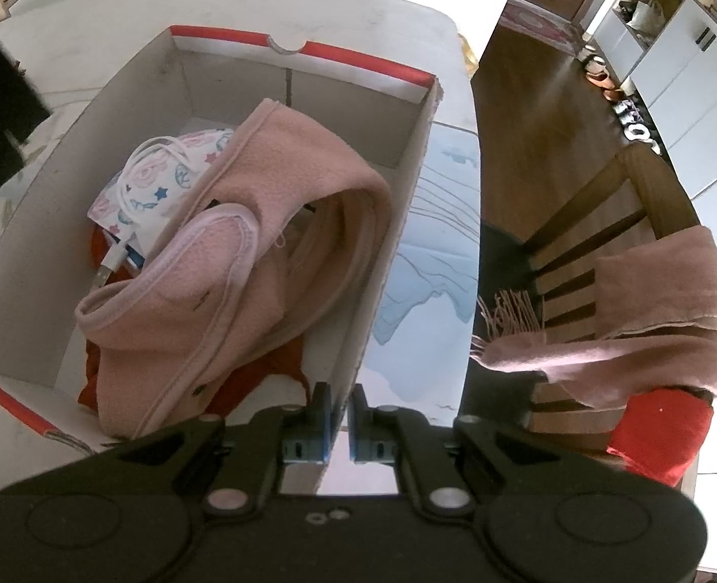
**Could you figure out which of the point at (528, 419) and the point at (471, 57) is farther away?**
the point at (471, 57)

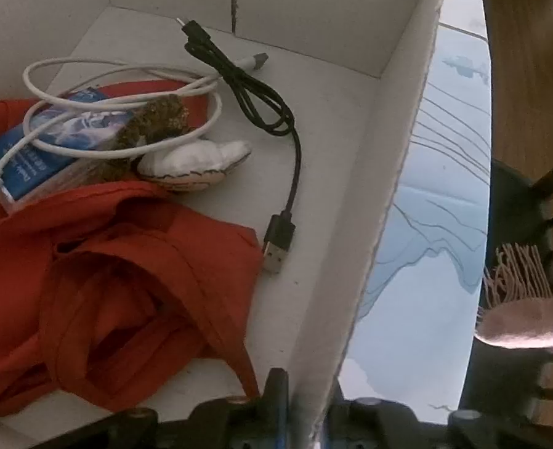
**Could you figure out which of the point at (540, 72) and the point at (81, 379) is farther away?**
the point at (540, 72)

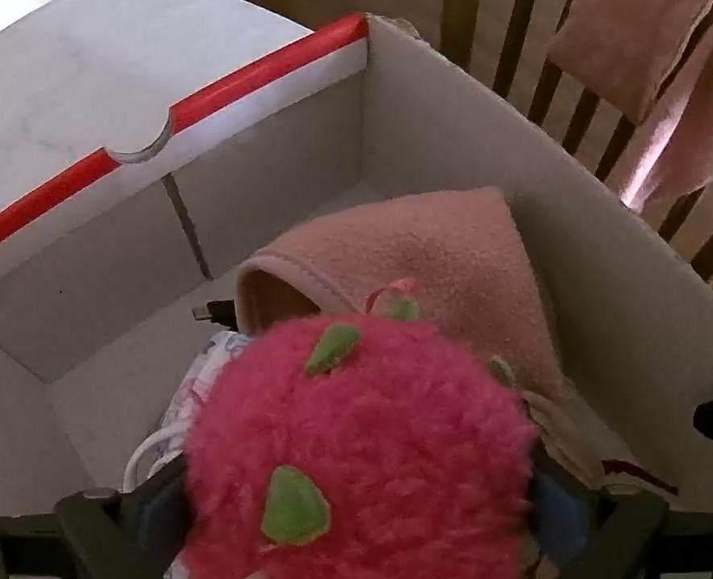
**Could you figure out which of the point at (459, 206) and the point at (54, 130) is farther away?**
the point at (54, 130)

